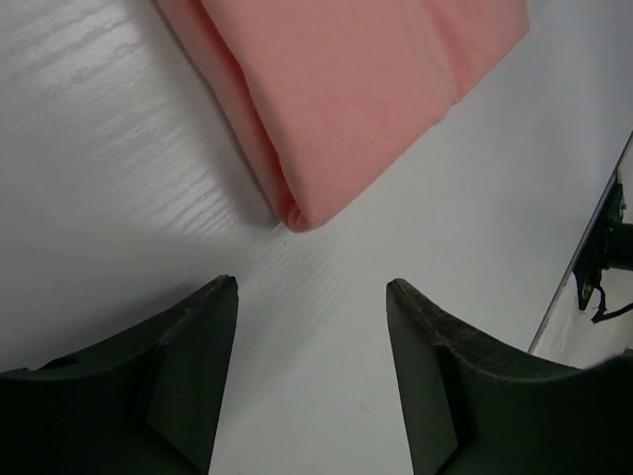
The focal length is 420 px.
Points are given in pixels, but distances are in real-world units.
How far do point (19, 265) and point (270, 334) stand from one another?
9.8 cm

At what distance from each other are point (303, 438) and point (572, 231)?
421 millimetres

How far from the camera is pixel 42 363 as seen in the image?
124 millimetres

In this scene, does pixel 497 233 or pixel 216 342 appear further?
pixel 497 233

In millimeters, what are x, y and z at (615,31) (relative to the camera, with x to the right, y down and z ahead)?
(366, -252, 493)

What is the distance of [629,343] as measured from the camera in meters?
0.86

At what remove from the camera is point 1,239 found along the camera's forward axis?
4.47 inches

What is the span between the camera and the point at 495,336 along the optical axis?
0.36 m

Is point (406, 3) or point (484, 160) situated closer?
point (406, 3)

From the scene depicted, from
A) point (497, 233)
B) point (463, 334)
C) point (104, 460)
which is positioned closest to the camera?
point (104, 460)

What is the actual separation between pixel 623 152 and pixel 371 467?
607 millimetres

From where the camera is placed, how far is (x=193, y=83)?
0.473 feet

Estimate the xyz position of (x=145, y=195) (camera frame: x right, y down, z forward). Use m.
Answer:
(-0.056, -0.014, 0.138)

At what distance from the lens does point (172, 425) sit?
8.8cm

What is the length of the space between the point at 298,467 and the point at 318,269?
10.0 centimetres

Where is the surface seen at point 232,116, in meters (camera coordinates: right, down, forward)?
(-0.031, -0.044, 0.153)

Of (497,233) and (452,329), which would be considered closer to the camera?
(452,329)

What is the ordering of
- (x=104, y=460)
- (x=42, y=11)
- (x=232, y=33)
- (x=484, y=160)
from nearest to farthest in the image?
(x=104, y=460)
(x=42, y=11)
(x=232, y=33)
(x=484, y=160)

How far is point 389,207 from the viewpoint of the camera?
230mm

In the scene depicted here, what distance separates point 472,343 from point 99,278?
112 millimetres

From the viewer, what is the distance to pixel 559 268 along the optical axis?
45.9cm

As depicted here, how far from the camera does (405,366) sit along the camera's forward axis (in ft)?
0.37

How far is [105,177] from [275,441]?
0.14 m
